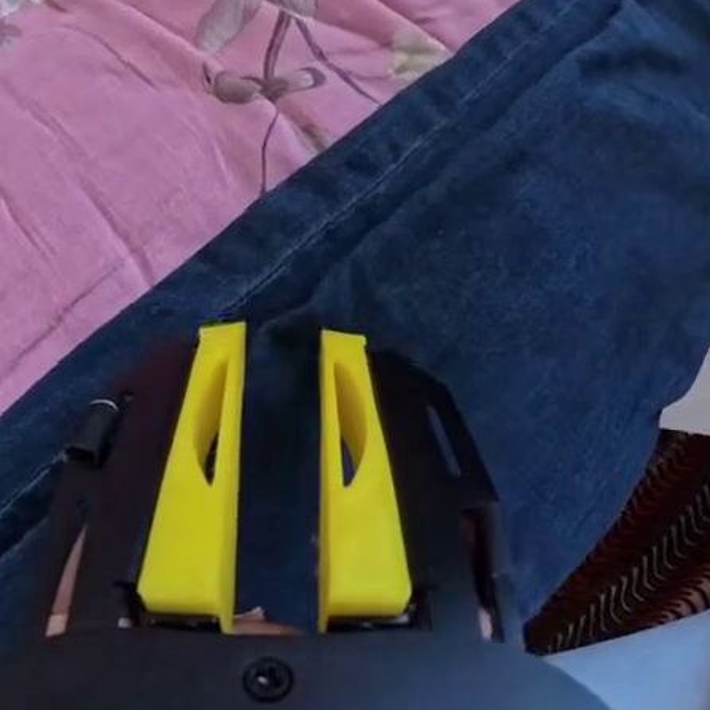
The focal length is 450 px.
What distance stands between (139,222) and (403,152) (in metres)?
0.119

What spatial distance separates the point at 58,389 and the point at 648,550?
0.487m

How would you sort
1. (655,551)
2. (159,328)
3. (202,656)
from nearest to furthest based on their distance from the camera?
(202,656), (159,328), (655,551)

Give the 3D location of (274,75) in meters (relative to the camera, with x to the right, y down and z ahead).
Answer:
(-0.035, -0.133, 0.186)

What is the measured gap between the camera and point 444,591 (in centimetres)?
6.6

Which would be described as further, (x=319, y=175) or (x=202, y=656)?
(x=319, y=175)

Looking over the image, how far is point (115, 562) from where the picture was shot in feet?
0.199

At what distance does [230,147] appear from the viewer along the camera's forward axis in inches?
7.12

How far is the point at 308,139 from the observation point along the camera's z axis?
18.5cm

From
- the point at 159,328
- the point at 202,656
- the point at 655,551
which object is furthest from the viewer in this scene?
the point at 655,551

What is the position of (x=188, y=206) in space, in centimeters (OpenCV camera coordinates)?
(-7.1, -6.4, 17.7)

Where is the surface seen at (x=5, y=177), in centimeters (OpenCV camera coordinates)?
(-16.9, -8.7, 16.5)

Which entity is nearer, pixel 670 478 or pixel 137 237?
pixel 137 237

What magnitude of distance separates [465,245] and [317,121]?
0.285 feet

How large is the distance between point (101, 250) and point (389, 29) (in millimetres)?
180

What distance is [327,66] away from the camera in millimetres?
190

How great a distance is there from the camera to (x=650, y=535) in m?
0.376

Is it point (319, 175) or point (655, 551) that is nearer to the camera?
point (319, 175)

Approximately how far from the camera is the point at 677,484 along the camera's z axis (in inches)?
15.68

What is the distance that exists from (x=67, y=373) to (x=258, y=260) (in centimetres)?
9.1

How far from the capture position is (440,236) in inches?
7.23

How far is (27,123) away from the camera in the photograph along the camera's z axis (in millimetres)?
169

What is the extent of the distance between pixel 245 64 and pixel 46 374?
172 millimetres
